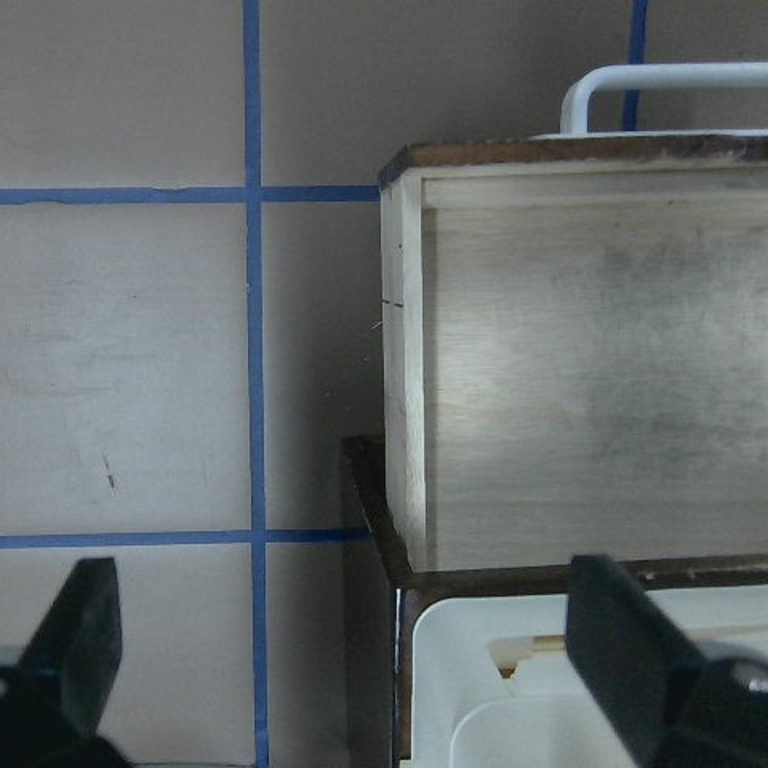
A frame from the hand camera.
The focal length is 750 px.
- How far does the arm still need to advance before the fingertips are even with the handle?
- 26.9cm.
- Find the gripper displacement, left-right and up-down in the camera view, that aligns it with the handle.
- 21.5cm right; 14.8cm up.
